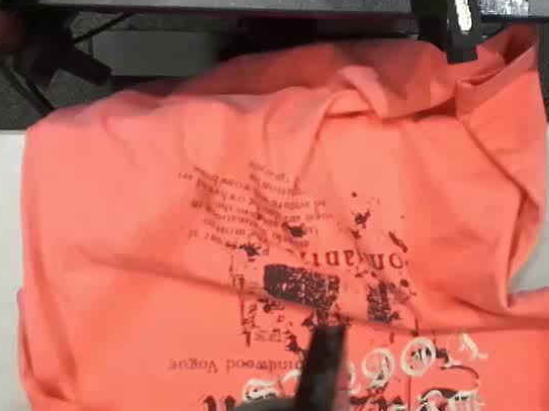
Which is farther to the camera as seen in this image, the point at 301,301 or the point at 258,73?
the point at 258,73

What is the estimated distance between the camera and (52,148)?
0.522 m

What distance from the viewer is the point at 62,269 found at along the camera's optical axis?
1.674 feet

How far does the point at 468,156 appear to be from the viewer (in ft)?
1.585

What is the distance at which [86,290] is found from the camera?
508mm

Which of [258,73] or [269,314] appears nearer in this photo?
[269,314]

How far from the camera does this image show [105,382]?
508 mm

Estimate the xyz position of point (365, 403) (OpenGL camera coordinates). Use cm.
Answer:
(6.1, -13.3, -48.9)

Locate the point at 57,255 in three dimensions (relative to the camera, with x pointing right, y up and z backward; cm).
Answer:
(-13.8, -3.4, -51.1)

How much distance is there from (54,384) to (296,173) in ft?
0.684

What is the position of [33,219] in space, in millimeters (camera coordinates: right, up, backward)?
(-153, -10, -516)

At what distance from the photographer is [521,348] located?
0.479 metres

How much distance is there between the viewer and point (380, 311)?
475 mm

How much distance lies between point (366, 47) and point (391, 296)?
180 mm

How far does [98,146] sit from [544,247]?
0.997 feet

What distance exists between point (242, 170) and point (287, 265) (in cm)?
7.1

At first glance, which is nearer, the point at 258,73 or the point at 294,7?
the point at 294,7

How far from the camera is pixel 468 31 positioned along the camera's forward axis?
40.8 centimetres

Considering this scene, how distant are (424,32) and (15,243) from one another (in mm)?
304

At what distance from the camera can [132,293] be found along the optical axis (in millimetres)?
507

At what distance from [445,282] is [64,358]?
0.828 feet
